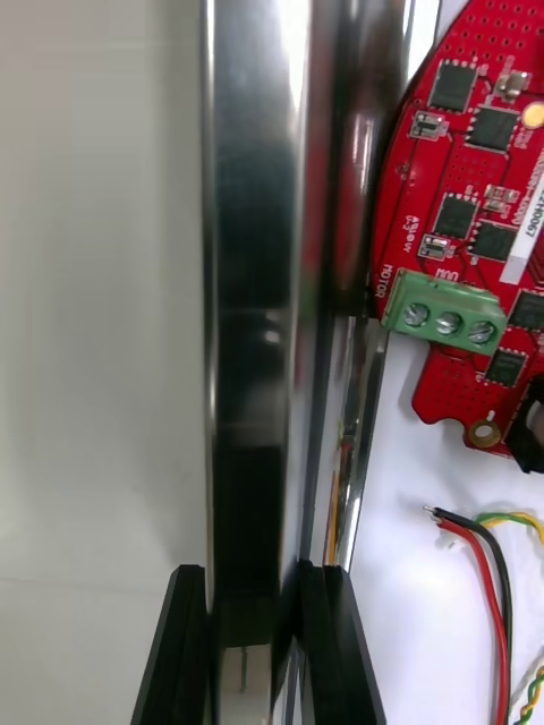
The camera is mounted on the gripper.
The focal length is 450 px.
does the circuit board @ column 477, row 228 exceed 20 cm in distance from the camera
no
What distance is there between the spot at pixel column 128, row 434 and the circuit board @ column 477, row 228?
7.8 cm
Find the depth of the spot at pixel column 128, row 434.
9.5 cm
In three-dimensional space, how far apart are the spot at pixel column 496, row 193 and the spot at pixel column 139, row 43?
6.3 cm
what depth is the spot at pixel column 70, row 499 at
10.2 cm
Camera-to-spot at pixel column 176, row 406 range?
9.3 cm
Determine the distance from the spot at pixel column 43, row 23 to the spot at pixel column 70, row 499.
9.1 cm
